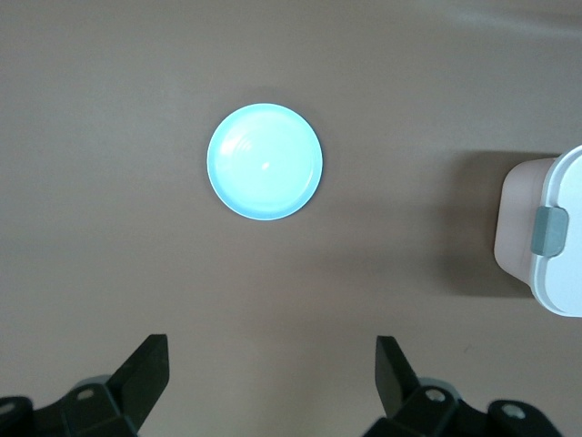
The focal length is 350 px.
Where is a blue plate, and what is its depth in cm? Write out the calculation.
Location: (265, 161)
Endpoints: (207, 162), (322, 162)
Apparent span = 322 - 207 = 115 px
True span: about 18.7 cm
Depth = focal length * true span / apparent span = 350 * 18.7 / 115 = 56.9 cm
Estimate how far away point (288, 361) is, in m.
0.646
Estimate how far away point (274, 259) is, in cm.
61.6
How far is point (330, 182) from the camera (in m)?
0.599
